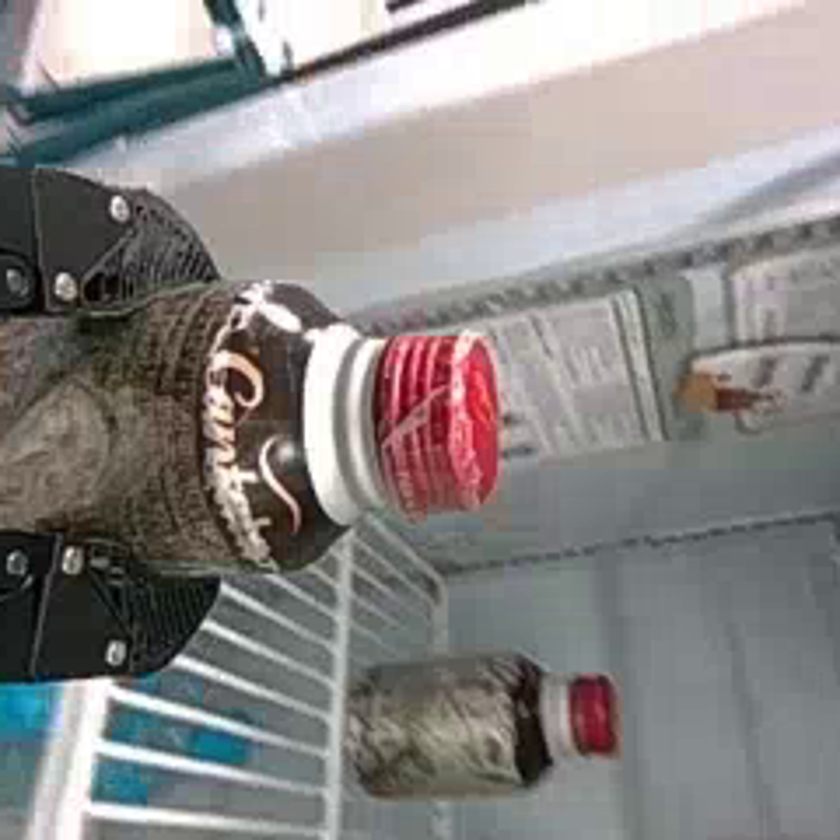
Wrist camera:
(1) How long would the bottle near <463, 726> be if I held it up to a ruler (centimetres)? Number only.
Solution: 12.7
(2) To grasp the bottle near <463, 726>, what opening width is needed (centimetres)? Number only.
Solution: 6.1
